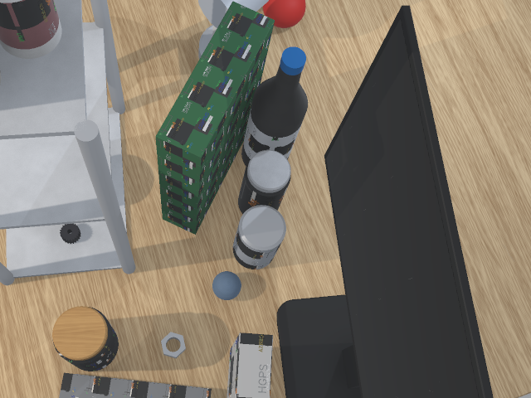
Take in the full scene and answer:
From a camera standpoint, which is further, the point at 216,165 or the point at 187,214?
the point at 187,214

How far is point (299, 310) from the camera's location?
3.299 feet

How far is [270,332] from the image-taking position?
3.281 ft

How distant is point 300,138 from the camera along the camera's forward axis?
3.645 ft

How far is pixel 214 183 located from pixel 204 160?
197 mm

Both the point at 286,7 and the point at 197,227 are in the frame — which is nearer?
the point at 197,227

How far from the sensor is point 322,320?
1.005 metres

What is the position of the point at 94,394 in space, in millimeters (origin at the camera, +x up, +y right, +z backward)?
(-267, -234, -917)

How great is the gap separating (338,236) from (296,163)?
203 millimetres

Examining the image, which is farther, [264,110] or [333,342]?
[333,342]

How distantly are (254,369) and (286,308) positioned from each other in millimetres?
204

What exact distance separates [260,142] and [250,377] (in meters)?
0.340

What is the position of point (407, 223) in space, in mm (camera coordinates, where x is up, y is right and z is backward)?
(-24, 140, -658)

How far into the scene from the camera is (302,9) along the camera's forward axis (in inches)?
44.64

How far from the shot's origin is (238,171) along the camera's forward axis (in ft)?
3.539

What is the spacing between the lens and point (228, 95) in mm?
774

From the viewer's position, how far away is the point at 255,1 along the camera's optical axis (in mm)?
970

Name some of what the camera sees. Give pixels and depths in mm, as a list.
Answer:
- ball (226, 285): 972 mm
